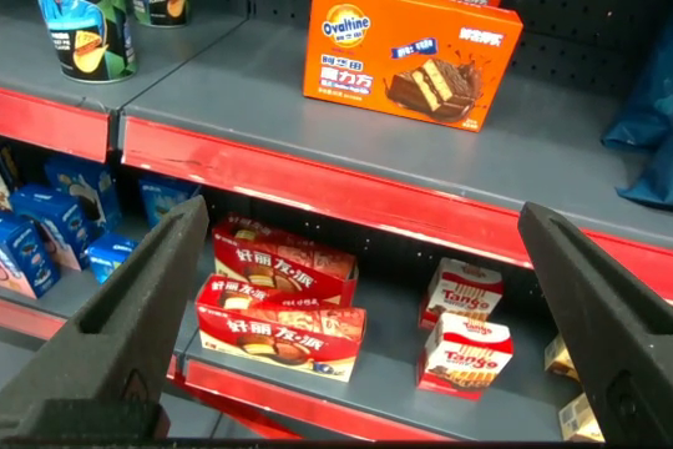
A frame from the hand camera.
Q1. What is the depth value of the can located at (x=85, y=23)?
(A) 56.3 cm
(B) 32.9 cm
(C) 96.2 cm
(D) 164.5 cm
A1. (B)

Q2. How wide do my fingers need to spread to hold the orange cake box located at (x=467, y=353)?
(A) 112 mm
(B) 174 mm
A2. (A)

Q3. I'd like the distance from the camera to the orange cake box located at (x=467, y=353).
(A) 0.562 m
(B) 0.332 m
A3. (A)

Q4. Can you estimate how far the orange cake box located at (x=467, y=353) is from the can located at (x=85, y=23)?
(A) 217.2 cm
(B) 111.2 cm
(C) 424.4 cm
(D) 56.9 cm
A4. (D)

